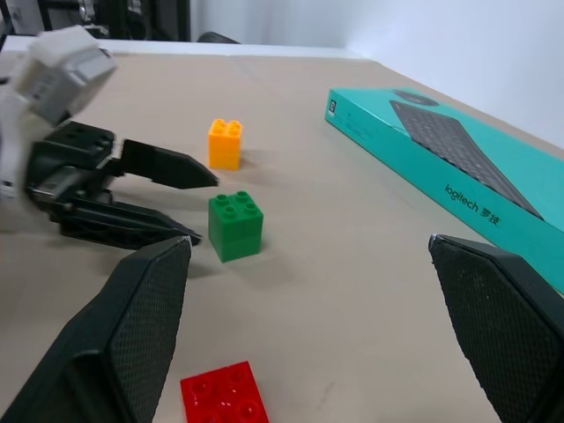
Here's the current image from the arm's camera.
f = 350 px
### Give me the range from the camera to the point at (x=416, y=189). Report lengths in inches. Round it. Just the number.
15

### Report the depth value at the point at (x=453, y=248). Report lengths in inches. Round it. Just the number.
3

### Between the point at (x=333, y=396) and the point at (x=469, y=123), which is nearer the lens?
point at (x=333, y=396)

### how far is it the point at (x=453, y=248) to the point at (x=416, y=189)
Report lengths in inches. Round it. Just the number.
12

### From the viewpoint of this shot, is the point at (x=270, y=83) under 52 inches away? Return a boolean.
true

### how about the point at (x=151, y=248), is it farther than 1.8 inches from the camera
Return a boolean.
true

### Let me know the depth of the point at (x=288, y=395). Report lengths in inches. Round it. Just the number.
7

